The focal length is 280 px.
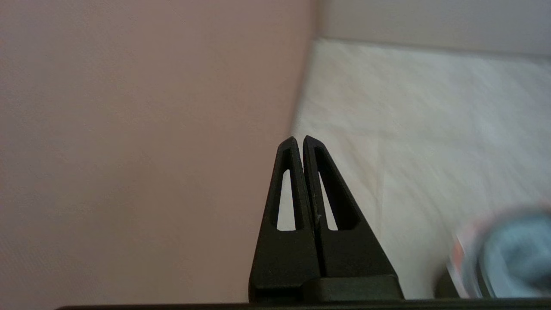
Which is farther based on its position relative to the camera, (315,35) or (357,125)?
(315,35)

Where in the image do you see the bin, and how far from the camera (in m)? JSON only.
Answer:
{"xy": [508, 253], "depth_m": 0.539}

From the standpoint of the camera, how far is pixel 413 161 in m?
0.892

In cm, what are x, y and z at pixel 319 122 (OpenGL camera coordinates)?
(15.7, 13.0, -100.5)

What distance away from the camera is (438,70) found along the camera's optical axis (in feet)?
3.648

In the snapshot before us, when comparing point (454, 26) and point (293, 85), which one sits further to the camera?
point (454, 26)

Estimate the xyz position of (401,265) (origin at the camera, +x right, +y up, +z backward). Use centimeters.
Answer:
(32.9, -27.9, -72.3)

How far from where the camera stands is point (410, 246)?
746mm

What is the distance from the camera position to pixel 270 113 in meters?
0.689

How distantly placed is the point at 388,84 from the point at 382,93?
5.4 centimetres

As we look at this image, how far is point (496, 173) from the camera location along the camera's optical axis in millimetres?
844

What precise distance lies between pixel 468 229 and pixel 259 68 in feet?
1.662

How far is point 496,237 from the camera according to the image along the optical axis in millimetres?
495

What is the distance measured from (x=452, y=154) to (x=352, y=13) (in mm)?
682

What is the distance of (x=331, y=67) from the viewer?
116.2cm

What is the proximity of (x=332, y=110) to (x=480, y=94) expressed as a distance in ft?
1.809

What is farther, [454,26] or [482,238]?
[454,26]

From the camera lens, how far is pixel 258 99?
23.70 inches
